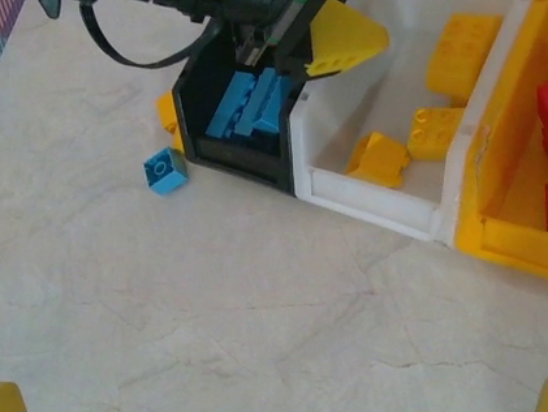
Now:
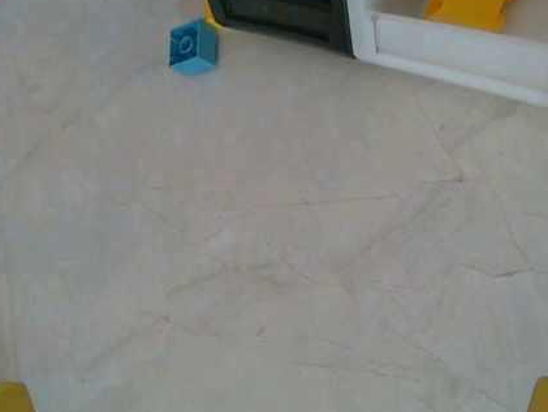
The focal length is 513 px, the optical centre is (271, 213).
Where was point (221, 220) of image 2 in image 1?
[177, 321]
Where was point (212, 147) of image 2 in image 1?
[173, 258]
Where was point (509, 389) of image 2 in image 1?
out of view
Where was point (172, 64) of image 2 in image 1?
[144, 185]
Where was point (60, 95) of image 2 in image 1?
[31, 204]
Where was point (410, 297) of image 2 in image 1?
[333, 386]
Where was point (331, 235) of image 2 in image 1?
[271, 334]
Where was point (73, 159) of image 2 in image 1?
[38, 261]
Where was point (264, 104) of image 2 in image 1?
[221, 226]
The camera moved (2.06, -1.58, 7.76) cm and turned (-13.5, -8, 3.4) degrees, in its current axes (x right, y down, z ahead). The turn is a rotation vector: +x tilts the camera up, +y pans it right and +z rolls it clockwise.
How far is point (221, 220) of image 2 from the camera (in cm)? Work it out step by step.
In image 1: (177, 321)
Lens distortion: small
Corrected for the turn = (177, 321) rotated by (13.5, 8, -3.4) degrees = (254, 201)
Shift in x = 254 − 221 = 33 px
Pixels from centre = 254 − 271 = -17 px
Depth = (focal length × move right − pixels from centre × move ahead) / shift = (513 × 2.06 − (-17) × 7.76) / 33 = (1056.78 − (-131.92)) / 33 = 1188.7 / 33 = 36.0 cm
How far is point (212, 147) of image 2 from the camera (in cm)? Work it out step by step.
In image 1: (173, 258)
Lens distortion: small
Corrected for the turn = (173, 258) rotated by (13.5, 8, -3.4) degrees = (245, 140)
Shift in x = 245 − 212 = 33 px
Pixels from centre = 245 − 271 = -26 px
Depth = (focal length × move right − pixels from centre × move ahead) / shift = (513 × 2.06 − (-26) × 7.76) / 33 = (1056.78 − (-201.76)) / 33 = 1258.54 / 33 = 38.1 cm
